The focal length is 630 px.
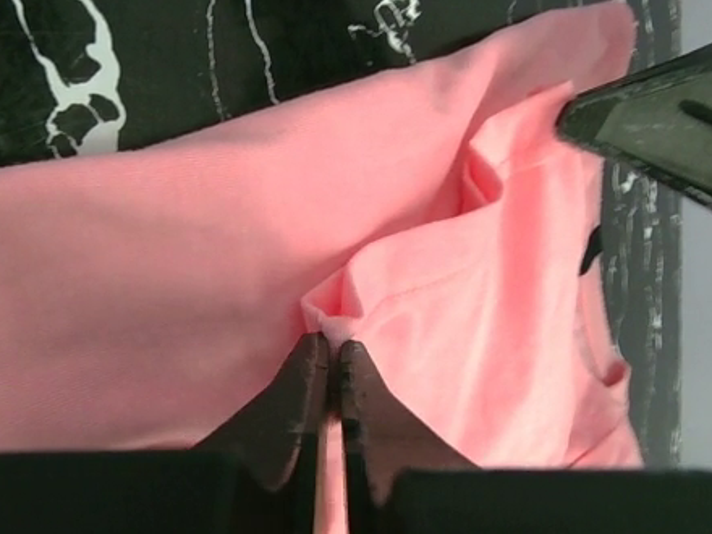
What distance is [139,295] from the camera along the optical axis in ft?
0.407

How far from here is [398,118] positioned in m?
0.173

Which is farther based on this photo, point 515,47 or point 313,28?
point 515,47

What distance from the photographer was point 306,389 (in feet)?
0.350

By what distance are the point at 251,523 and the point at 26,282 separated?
87mm

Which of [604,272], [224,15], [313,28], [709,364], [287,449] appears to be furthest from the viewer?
[709,364]

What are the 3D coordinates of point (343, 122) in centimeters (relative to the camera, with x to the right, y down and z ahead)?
(-0.3, -3.6, 15.9)

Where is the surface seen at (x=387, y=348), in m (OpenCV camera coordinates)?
(0.009, 0.023, 0.180)

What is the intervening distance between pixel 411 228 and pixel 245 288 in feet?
0.182

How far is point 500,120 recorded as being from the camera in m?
0.212

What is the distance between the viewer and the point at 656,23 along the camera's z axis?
1.163ft

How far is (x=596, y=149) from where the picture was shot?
20.5cm

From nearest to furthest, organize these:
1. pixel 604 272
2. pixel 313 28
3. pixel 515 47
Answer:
pixel 313 28
pixel 515 47
pixel 604 272

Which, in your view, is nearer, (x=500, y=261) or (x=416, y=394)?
(x=416, y=394)

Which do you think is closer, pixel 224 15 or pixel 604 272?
pixel 224 15

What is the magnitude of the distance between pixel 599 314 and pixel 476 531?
1.040ft

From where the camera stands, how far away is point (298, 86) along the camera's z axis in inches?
6.31

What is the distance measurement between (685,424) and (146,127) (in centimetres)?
51.6

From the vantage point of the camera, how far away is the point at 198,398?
0.135 meters

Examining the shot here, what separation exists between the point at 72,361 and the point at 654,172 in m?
0.178

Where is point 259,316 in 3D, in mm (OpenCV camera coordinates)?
(-23, 12, 147)

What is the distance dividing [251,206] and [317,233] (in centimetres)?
2.3

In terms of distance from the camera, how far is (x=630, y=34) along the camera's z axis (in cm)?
26.6
